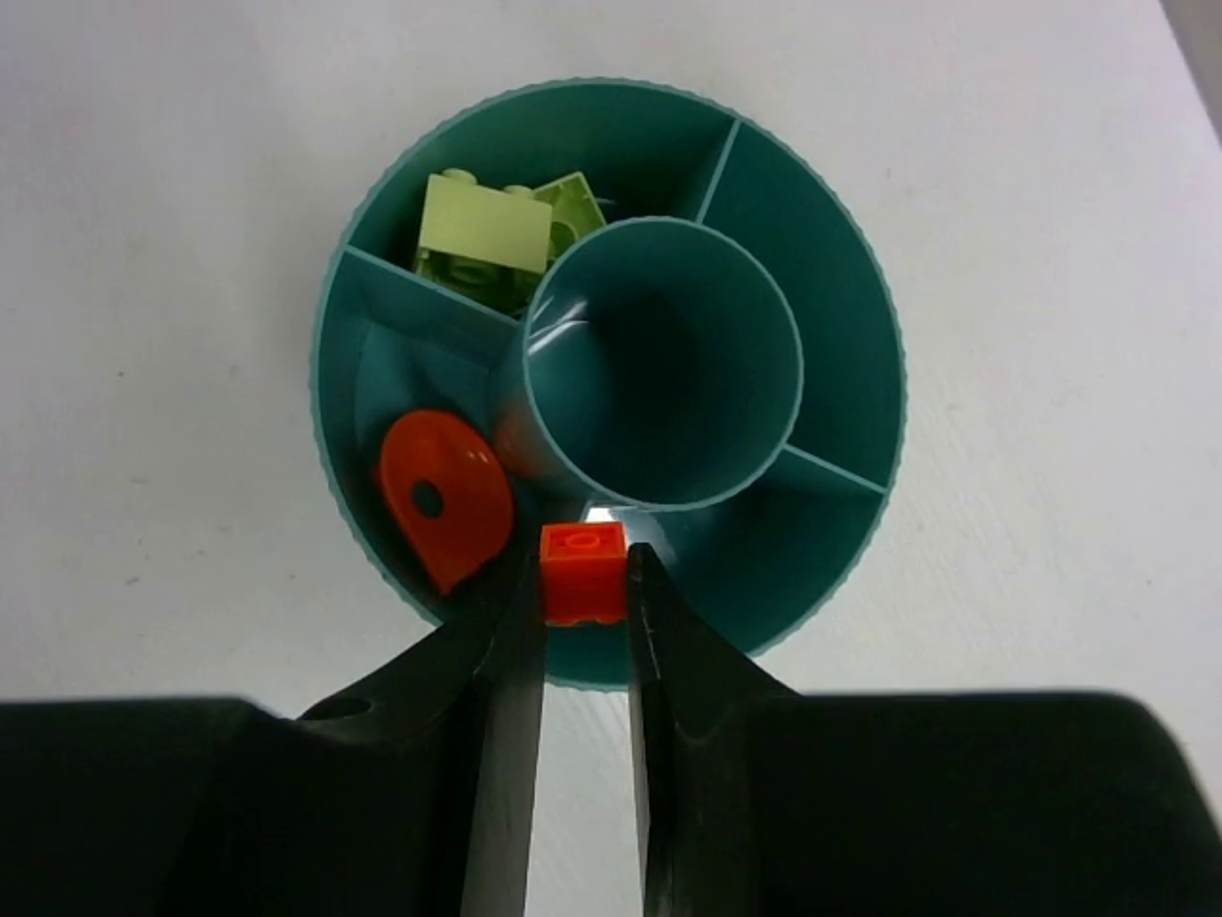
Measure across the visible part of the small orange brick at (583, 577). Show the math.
Physical size ≈ 1.9 cm
Endpoints: (583, 520), (583, 623)
Size in the image = 623 − 520 = 103 px
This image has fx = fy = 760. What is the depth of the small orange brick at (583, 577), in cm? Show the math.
Distance from the camera = focal length × physical size / size in the image = 760 × 1.9 / 103 = 14.0 cm
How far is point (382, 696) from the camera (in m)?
0.077
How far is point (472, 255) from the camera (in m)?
0.183
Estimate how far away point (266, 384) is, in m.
0.246
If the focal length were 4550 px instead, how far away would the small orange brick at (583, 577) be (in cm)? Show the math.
Distance from the camera = focal length × physical size / size in the image = 4550 × 1.9 / 103 = 83.9 cm
